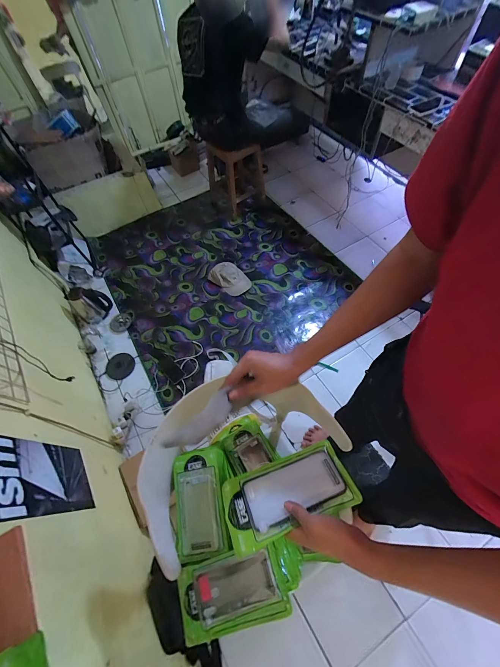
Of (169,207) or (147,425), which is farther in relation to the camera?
(169,207)

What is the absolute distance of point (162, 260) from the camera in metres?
1.819

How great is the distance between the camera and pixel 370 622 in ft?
3.168

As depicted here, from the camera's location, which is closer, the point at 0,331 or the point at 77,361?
the point at 0,331

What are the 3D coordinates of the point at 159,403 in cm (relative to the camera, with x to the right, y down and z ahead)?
(-44.7, 34.8, 137.0)

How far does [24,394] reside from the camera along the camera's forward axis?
0.832m

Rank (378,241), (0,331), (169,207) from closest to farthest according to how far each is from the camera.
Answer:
(0,331), (378,241), (169,207)

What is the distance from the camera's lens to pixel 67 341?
143.0cm

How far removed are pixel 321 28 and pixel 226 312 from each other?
1.411m

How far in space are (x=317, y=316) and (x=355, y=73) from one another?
1109 millimetres

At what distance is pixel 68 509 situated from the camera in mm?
769

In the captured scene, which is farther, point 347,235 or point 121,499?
point 347,235

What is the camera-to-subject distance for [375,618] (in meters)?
0.970

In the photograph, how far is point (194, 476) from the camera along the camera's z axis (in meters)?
0.648

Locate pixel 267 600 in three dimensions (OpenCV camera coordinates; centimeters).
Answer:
(3.3, 51.4, 53.4)

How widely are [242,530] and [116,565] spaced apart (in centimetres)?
71.8

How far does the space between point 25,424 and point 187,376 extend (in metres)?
0.718

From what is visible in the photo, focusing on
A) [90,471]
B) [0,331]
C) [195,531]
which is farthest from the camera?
[90,471]

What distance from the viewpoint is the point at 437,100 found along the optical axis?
110.8cm

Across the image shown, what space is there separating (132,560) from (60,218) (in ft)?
5.435

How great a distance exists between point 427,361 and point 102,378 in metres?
1.488

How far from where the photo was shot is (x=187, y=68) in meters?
1.304

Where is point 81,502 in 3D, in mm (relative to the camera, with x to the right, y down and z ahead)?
(-501, 503, 826)
